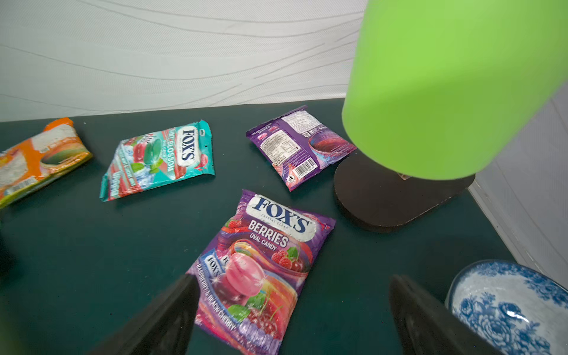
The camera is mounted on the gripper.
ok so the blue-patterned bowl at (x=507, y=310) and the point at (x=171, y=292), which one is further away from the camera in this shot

blue-patterned bowl at (x=507, y=310)

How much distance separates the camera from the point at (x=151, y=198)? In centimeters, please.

32.1

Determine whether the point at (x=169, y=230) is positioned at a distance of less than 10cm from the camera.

No.

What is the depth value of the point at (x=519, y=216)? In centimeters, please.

25.9

